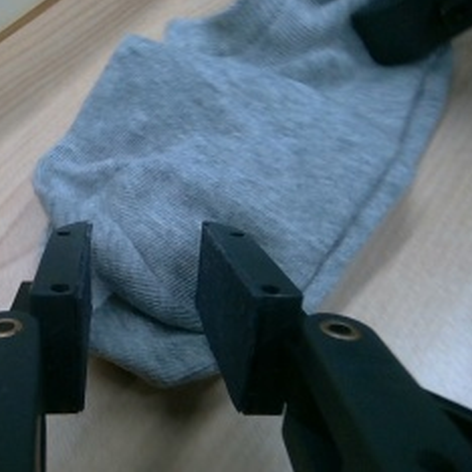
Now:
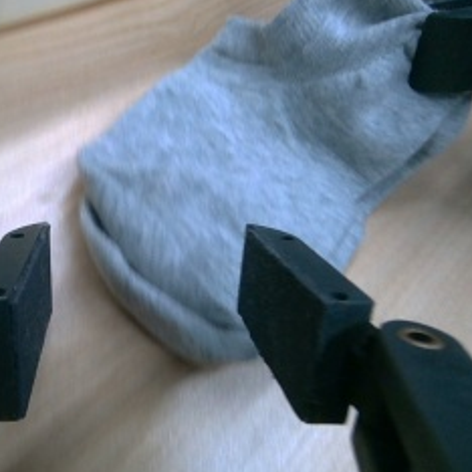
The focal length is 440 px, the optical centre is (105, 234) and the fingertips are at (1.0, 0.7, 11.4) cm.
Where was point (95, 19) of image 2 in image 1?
[66, 4]
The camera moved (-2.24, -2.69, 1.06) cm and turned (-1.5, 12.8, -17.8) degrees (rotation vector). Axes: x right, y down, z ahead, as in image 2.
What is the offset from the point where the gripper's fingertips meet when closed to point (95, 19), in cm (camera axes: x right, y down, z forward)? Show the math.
Match in image 1: (66, 4)
Lens distortion: small
Corrected for the turn = (66, 4) rotated by (1.5, -12.8, 17.8) degrees = (43, -34)
Parallax in y = -34 - 19 = -53 px
Pixels from centre = -34 - 234 = -268 px
Depth = (focal length × move down - pixels from centre × move ahead) / parallax = (440 × (-2.69) - (-268) × 1.06) / (-53) = (-1183.6 - (-284.08)) / (-53) = -899.52 / (-53) = 17.0 cm
Right of the camera = (x - centre x) × depth / focal length = (95 - 105) × 17.0 / 440 = -0.4 cm
Down from the camera = (y - centre y) × depth / focal length = (19 - 234) × 17.0 / 440 = -8.3 cm
Offset = (right, down, depth) - fingertips = (-0.4, -8.3, 17.0) - (1.0, 0.7, 11.4) = (-1.4, -9.0, 5.6) cm
Between the fingers? no
